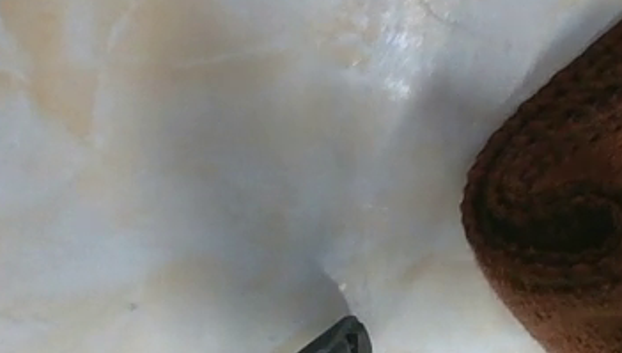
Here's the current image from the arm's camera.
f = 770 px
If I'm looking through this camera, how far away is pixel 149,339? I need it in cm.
14.2 cm

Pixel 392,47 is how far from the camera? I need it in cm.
13.5 cm

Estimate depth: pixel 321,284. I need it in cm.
14.7 cm

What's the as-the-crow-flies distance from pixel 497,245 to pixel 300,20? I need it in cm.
5.4 cm

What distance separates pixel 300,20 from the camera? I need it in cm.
13.0 cm

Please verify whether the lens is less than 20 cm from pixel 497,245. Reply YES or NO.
YES

